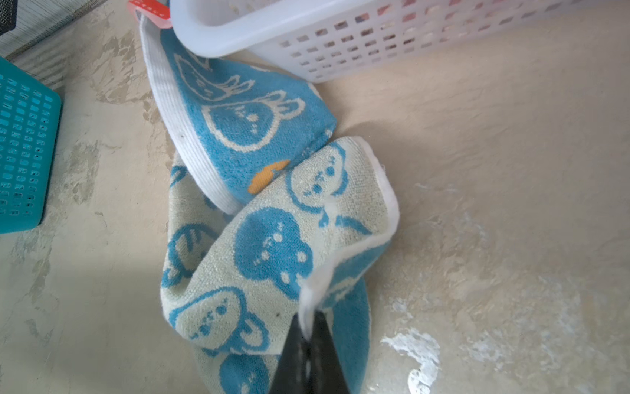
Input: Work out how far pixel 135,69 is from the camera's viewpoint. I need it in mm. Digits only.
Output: 320
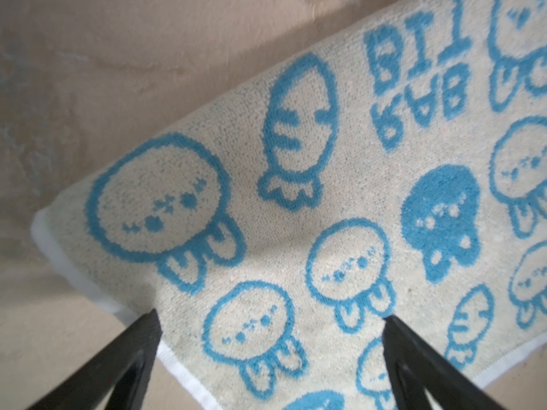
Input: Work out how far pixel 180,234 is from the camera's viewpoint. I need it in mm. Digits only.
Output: 103
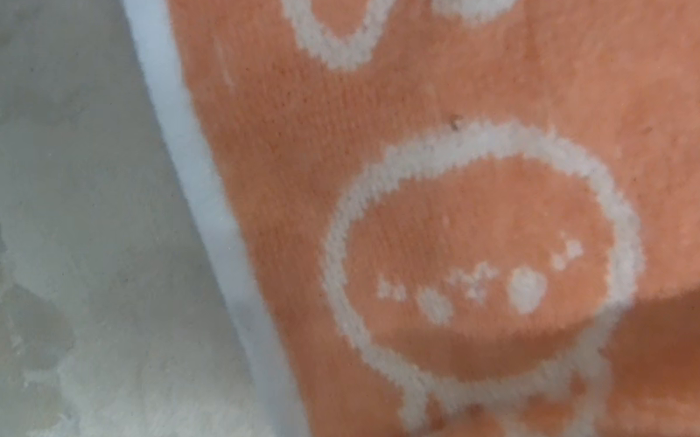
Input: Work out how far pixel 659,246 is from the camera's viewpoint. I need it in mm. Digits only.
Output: 92
